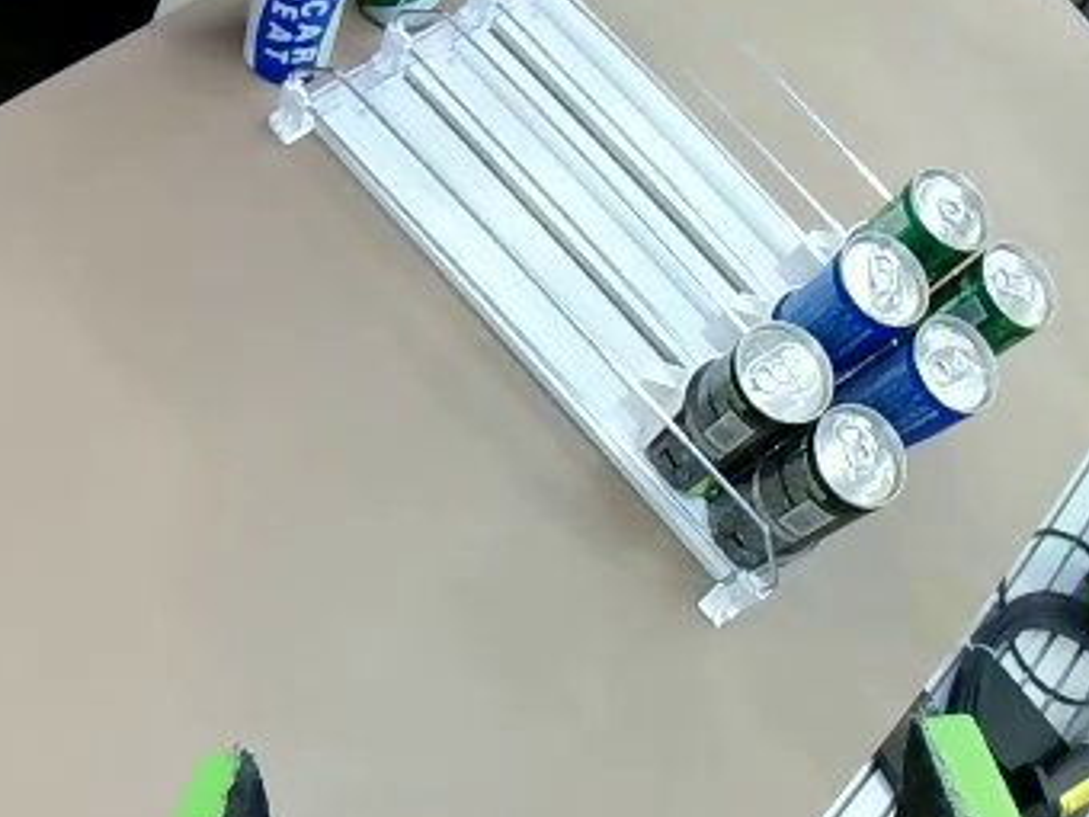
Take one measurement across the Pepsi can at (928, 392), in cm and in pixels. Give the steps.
True size ≈ 4.8 cm
Endpoints: (894, 348), (953, 424)
Size in the image = sqrt((953 - 894)^2 + (424 - 348)^2) = 96 px
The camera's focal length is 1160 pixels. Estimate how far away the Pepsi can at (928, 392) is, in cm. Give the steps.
Distance from the camera = focal length * true size / size in the image = 1160 * 4.8 / 96 = 58.0 cm
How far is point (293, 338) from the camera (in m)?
0.604
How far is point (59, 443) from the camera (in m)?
0.548
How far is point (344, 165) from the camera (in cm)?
64.8
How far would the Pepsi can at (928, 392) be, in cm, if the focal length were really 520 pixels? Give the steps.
Distance from the camera = focal length * true size / size in the image = 520 * 4.8 / 96 = 26.0 cm
